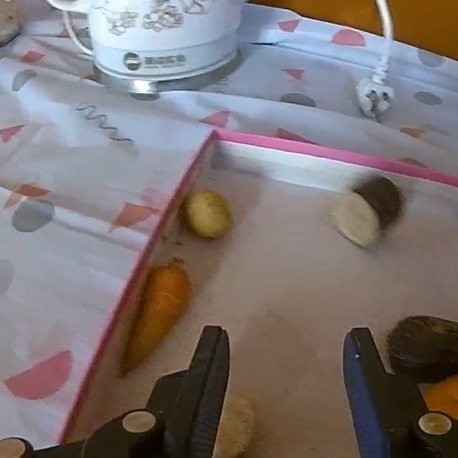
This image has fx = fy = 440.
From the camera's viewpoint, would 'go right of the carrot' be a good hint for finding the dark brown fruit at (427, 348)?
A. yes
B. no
A. yes
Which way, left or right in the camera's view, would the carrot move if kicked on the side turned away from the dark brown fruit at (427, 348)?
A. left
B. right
B. right
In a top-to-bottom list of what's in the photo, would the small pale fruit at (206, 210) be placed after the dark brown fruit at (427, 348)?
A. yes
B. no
B. no
